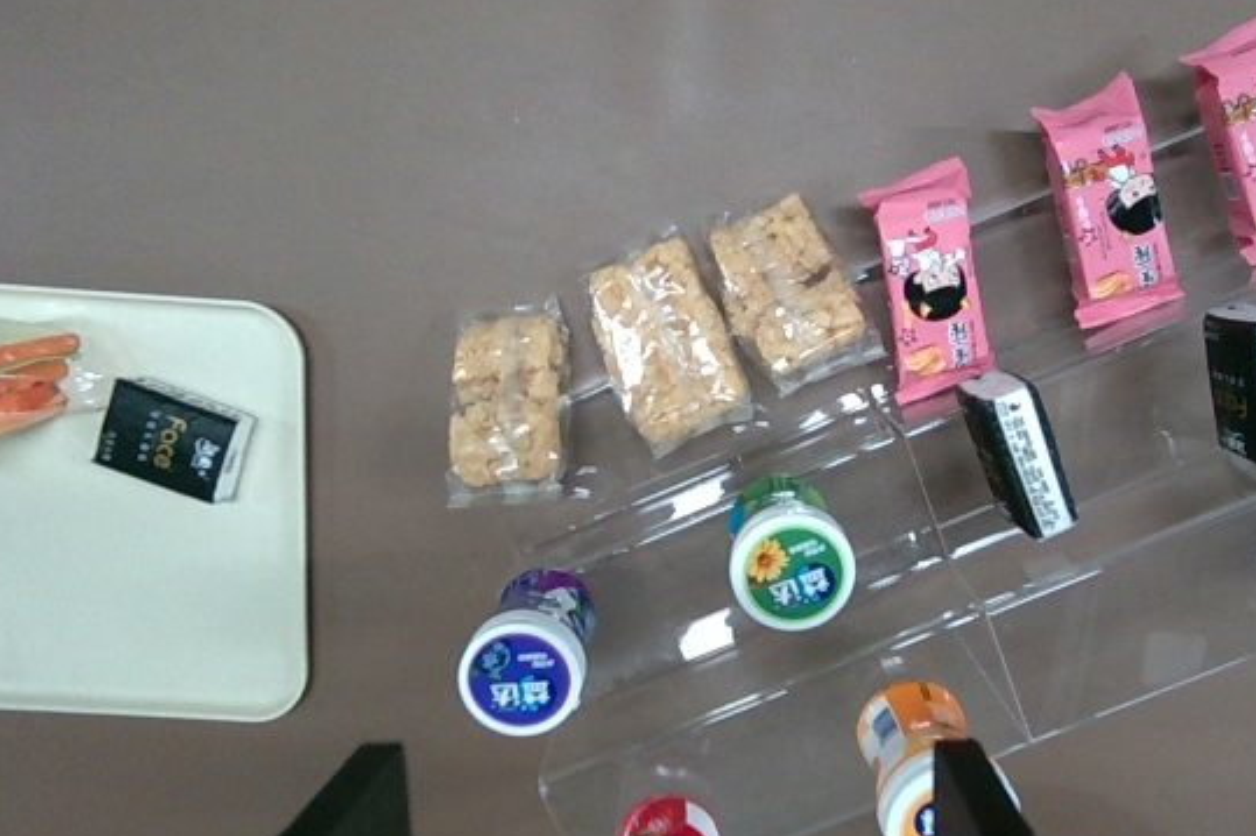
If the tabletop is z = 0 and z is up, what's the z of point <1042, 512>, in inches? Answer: 5.4 in.
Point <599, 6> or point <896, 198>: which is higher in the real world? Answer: Point <896, 198>.
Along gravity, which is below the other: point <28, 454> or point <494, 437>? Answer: Point <28, 454>.
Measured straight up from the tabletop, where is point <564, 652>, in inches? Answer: 6.6 in.
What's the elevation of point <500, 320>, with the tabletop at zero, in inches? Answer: 0.6 in.
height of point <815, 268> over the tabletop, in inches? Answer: 1.5 in.
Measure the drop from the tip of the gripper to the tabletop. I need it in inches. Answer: 15.8 in.
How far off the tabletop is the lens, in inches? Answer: 21.4 in.
